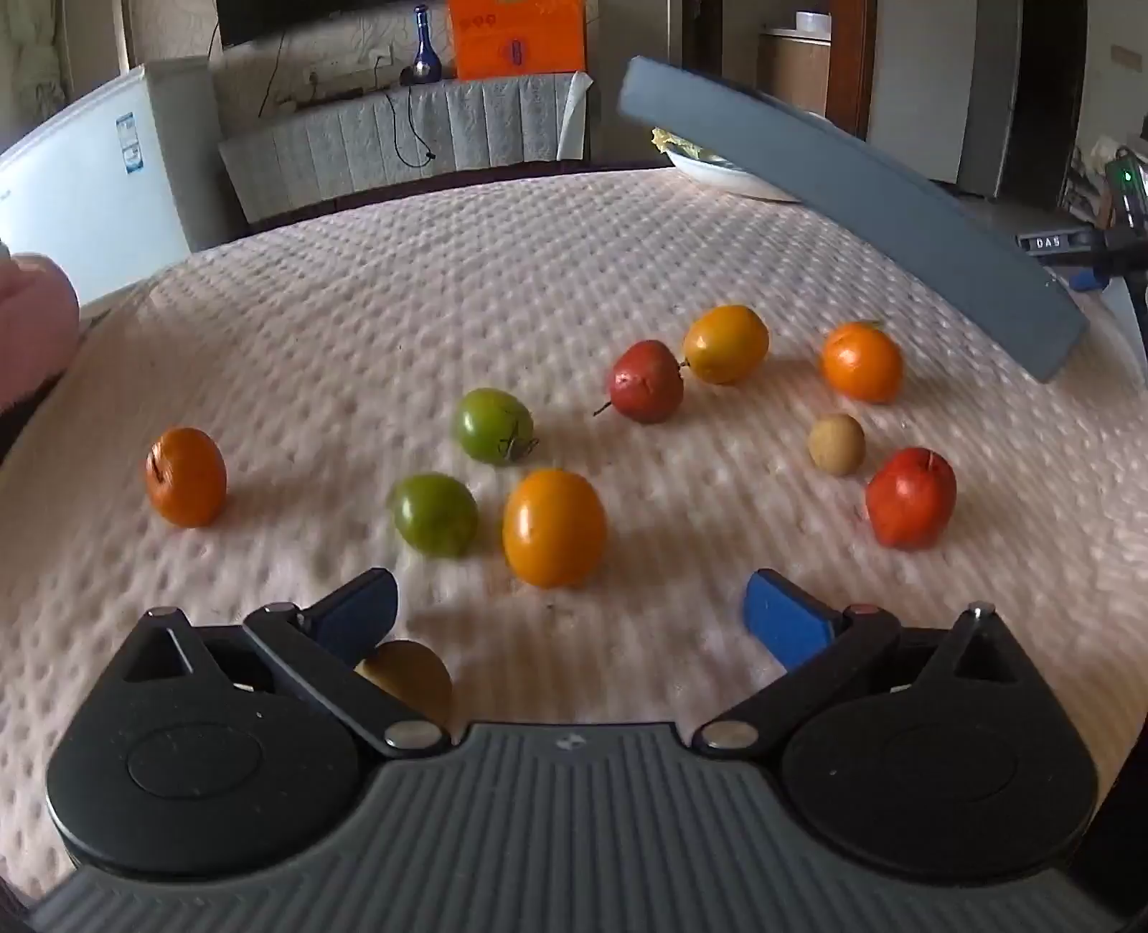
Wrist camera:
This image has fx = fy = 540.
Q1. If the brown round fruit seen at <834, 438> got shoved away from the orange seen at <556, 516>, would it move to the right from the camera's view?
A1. yes

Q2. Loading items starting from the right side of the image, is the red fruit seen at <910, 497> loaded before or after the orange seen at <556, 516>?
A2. before

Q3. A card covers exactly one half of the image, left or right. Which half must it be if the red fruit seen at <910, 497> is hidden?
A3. right

